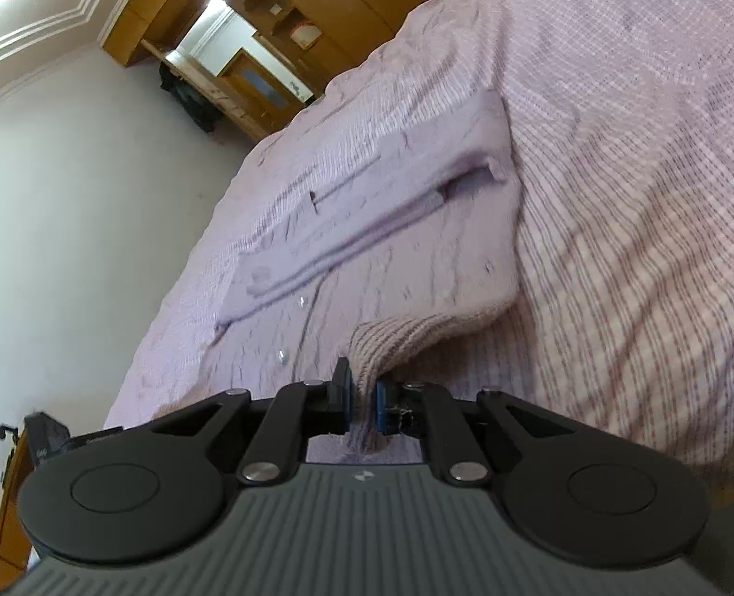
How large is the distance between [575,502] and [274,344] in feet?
1.154

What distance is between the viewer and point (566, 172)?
0.216 meters

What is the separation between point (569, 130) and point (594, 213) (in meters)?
0.117

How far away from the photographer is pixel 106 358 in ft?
5.429

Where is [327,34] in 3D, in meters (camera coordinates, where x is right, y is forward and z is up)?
(-0.313, 2.106, 2.041)

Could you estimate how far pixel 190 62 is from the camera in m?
2.481

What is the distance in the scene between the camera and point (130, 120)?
212.0 centimetres

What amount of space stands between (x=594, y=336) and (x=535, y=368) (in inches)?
1.49

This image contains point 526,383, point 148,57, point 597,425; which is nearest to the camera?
point 597,425

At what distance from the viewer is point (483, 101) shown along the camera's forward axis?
13.45 inches

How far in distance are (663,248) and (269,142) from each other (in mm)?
1702

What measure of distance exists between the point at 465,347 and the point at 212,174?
3062 millimetres

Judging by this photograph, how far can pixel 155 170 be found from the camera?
7.327 feet

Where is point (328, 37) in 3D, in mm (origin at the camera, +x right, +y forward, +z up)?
(-310, 2146, 2045)

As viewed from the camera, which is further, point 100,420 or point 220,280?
point 100,420

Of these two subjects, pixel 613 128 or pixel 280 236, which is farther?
pixel 280 236

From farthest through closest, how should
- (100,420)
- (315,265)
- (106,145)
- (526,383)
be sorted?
1. (106,145)
2. (100,420)
3. (315,265)
4. (526,383)

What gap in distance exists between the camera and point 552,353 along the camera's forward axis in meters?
0.167

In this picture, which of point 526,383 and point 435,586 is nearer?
point 435,586

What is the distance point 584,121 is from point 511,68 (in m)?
0.206

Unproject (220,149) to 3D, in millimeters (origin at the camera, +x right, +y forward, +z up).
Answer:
(-1382, 2835, 1396)

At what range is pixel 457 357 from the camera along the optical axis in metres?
0.198

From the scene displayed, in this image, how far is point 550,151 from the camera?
246mm
